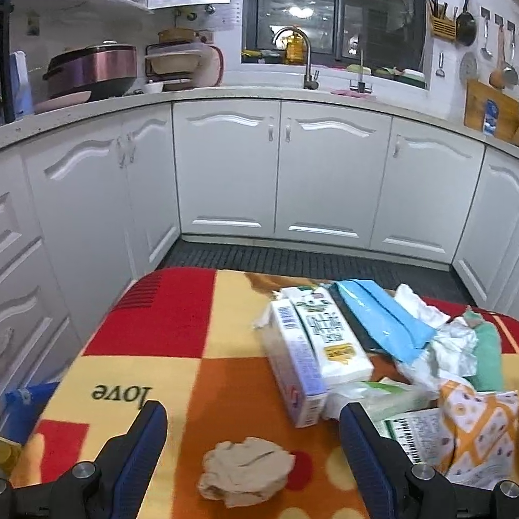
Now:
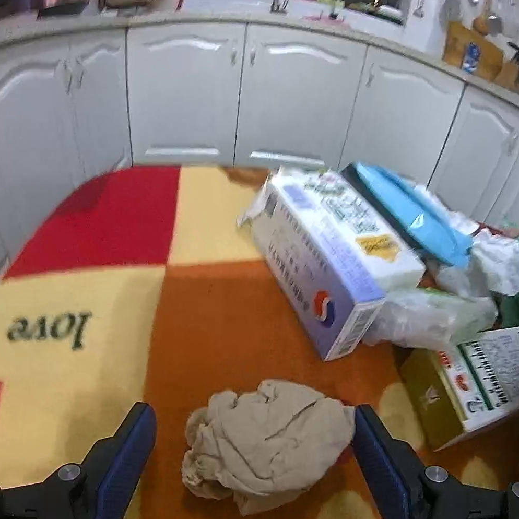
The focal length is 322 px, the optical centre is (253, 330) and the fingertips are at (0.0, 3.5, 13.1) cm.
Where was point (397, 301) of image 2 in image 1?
[340, 392]
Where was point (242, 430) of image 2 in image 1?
[229, 460]
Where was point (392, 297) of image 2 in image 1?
[336, 390]
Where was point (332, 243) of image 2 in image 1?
[301, 354]
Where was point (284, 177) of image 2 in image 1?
[281, 300]
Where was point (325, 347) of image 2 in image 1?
[295, 419]
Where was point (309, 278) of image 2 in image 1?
[287, 376]
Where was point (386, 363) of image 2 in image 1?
[333, 433]
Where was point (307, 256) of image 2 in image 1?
[286, 361]
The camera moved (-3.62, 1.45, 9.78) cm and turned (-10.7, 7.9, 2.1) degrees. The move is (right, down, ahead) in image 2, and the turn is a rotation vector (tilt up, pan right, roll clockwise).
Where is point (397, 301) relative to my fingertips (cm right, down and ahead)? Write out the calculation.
In image 1: (340, 392)
Lens distortion: large, but it mostly cancels out here
With the camera's turn undone = (340, 392) rotated by (10.7, -7.9, -2.1) degrees = (294, 328)
Shift in x = 294 - 397 = -103 px
Pixels from centre = 294 - 253 = 41 px
Depth = (focal length * move right - pixels from centre * move ahead) / shift = (322 * (-3.62) - 41 * 9.78) / (-103) = (-1165.64 - 400.98) / (-103) = -1566.62 / (-103) = 15.2 cm
Right of the camera: about 7.3 cm
Down from the camera: about -1.5 cm
From the fingertips = (right, down, depth) - fingertips = (7.3, -1.5, 15.2) - (0.0, 3.5, 13.1) = (7.3, -5.0, 2.1) cm
Between the fingers? no
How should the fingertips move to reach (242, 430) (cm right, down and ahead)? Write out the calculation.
In image 1: (229, 460)
Lens distortion: too large to triangulate
Depth by eye: about 9.8 cm
Right of the camera = (x - centre x) * depth / focal length = (242 - 253) * 9.8 / 322 = -0.3 cm
Down from the camera = (y - centre y) * depth / focal length = (430 - 330) * 9.8 / 322 = 3.0 cm
From the fingertips = (right, down, depth) - fingertips = (-0.3, 3.0, 9.8) - (0.0, 3.5, 13.1) = (-0.3, -0.5, -3.3) cm
Between the fingers? maybe
